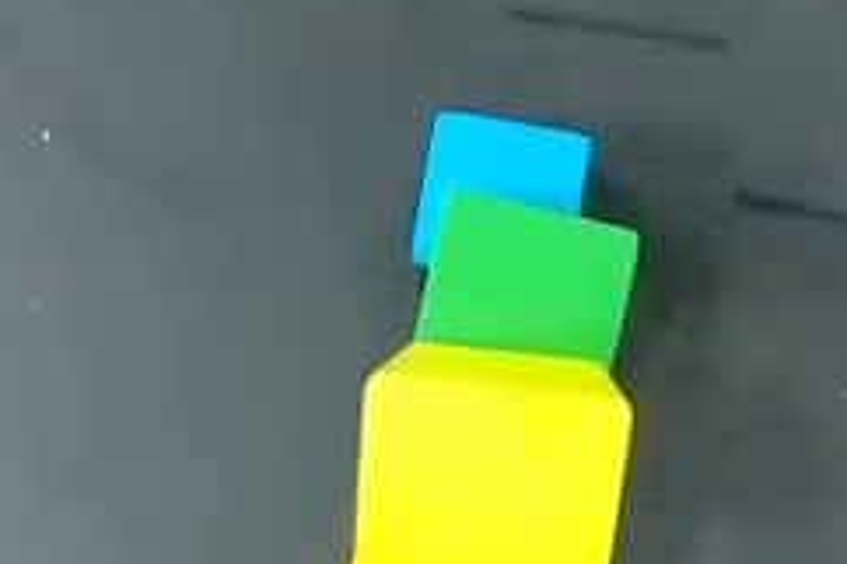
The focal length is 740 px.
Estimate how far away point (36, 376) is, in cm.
18.1
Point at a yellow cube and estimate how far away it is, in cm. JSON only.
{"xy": [491, 446], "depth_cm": 8.3}
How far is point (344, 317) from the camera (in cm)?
17.2
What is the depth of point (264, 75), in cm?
16.3
